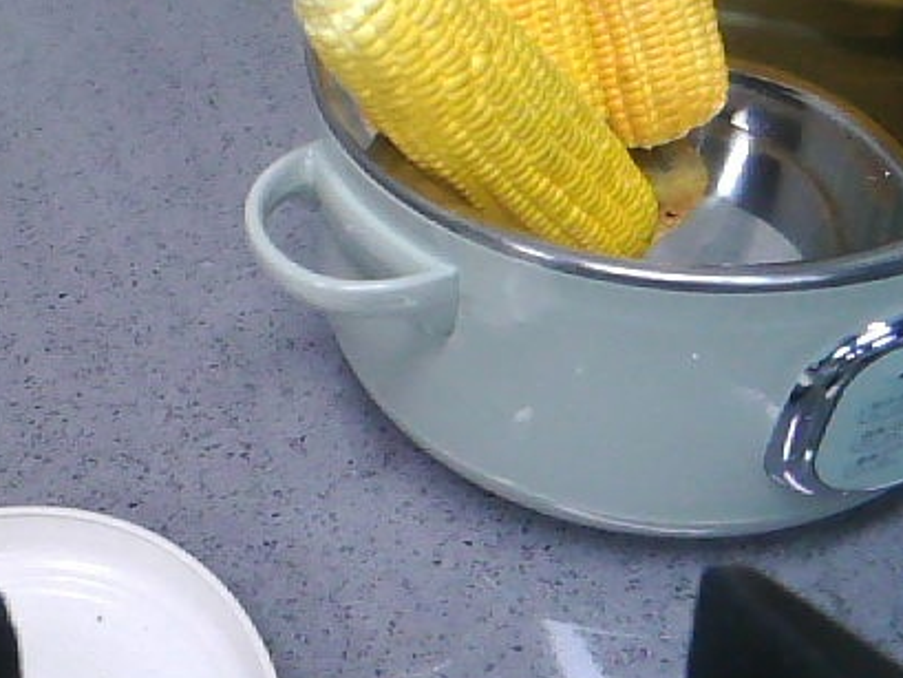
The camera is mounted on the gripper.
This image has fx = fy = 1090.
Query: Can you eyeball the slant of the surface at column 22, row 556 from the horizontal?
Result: 36°.
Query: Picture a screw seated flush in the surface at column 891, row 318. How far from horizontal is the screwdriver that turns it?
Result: 17°.
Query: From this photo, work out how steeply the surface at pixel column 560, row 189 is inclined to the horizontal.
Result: 84°.
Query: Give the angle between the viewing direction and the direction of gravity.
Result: 42°.
